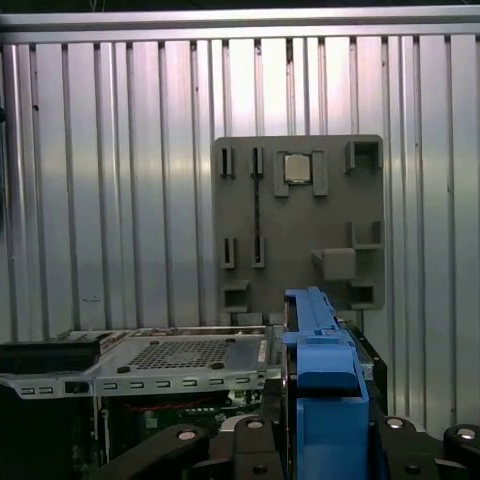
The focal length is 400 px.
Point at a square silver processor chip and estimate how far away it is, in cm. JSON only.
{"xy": [297, 162], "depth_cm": 47.9}
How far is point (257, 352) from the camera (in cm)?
38.2
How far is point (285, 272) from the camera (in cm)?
49.2
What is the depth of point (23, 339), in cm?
49.7
